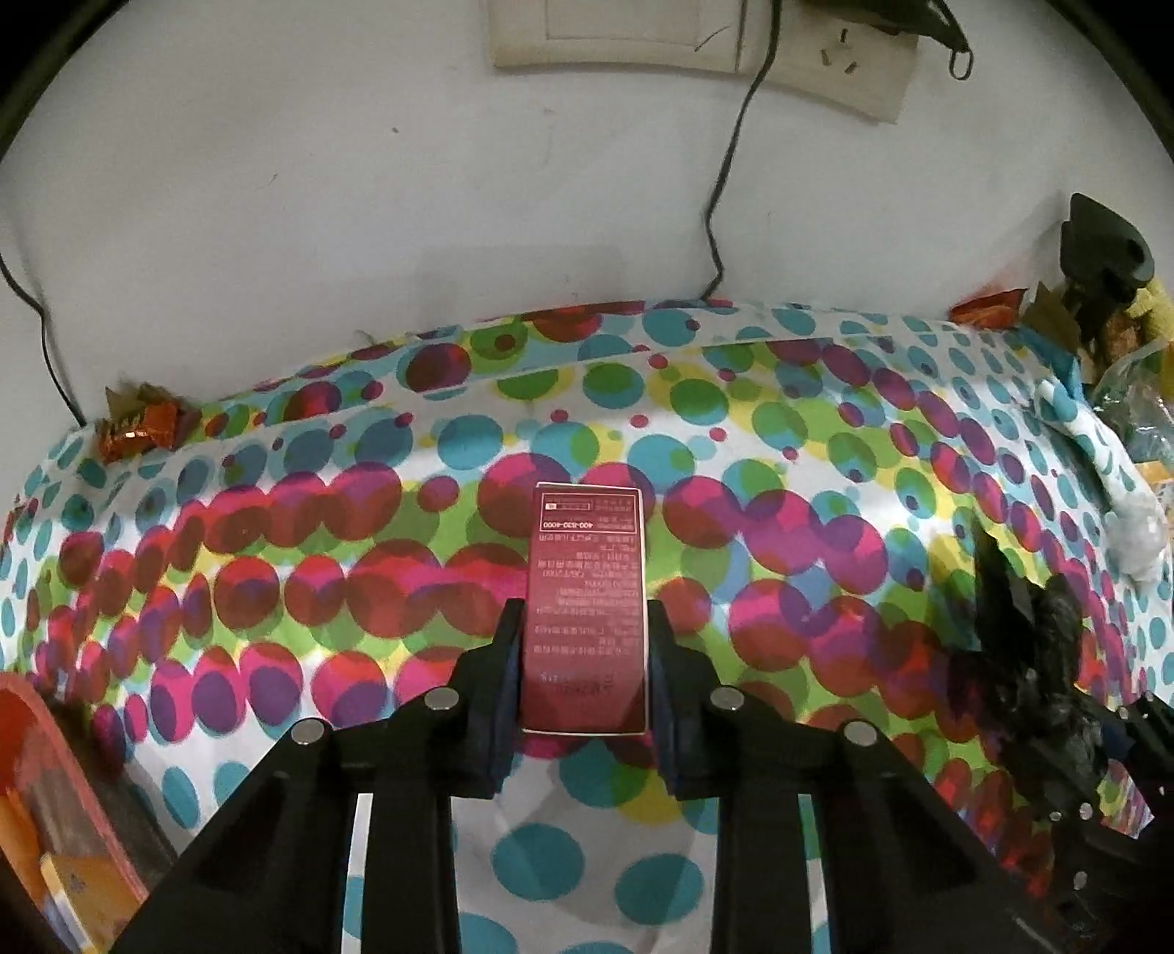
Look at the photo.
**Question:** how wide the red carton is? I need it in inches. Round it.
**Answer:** 1in.

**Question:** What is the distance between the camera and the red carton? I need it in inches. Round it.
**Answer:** 4in.

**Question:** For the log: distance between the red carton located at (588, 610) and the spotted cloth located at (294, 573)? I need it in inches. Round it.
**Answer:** 4in.

